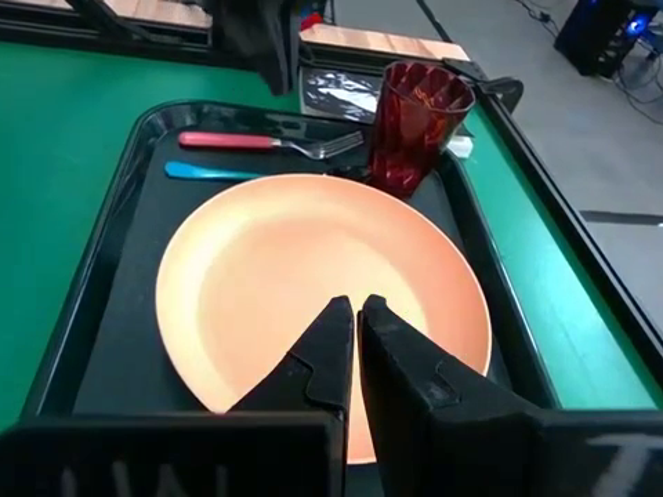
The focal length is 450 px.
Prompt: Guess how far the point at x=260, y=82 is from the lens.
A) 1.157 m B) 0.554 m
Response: B) 0.554 m

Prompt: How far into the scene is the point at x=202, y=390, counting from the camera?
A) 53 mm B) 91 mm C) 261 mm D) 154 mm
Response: C) 261 mm

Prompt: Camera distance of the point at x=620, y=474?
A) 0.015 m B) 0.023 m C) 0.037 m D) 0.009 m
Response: C) 0.037 m

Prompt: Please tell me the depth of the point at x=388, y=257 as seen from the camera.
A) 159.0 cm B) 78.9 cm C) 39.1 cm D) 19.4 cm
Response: C) 39.1 cm

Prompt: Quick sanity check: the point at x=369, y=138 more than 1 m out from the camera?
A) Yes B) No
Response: B) No

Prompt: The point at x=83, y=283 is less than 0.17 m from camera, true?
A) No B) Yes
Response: A) No

